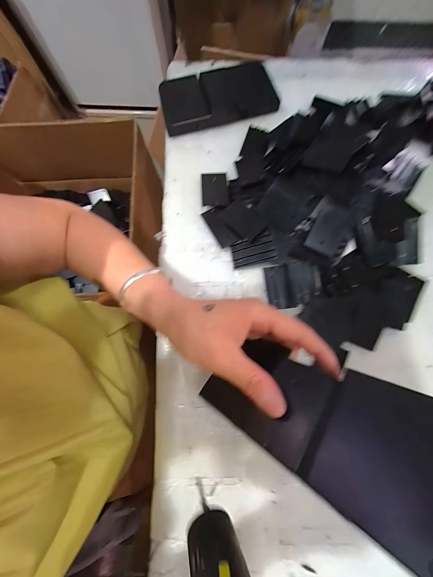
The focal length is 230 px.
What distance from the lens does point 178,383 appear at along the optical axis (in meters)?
0.272

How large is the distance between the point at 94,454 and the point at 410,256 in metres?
0.424

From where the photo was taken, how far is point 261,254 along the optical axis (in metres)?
0.283

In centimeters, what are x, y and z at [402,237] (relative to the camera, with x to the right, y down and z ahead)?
(21.3, -5.9, 26.5)

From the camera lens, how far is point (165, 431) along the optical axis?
25.8 centimetres

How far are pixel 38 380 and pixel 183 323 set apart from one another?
125 mm

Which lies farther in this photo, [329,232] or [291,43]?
[291,43]

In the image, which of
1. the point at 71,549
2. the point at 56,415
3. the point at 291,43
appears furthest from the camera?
the point at 291,43

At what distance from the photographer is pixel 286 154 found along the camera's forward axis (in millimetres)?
303

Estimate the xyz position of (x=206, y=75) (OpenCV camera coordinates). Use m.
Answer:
(-0.015, -0.300, 0.326)

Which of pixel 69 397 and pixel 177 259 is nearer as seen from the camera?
pixel 69 397

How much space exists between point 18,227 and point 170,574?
367 mm

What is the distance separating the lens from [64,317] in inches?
11.33

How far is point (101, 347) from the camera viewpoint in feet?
1.022

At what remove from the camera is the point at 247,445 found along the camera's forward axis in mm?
257

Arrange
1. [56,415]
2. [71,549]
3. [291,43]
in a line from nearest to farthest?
[56,415]
[71,549]
[291,43]

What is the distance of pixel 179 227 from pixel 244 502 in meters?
0.328

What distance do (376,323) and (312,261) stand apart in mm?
105

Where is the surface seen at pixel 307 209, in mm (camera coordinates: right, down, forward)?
(113, -99, 287)

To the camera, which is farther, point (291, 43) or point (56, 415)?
point (291, 43)

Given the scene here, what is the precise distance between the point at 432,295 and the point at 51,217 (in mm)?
449

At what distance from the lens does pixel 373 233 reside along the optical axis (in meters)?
0.270

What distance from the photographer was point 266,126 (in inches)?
13.13
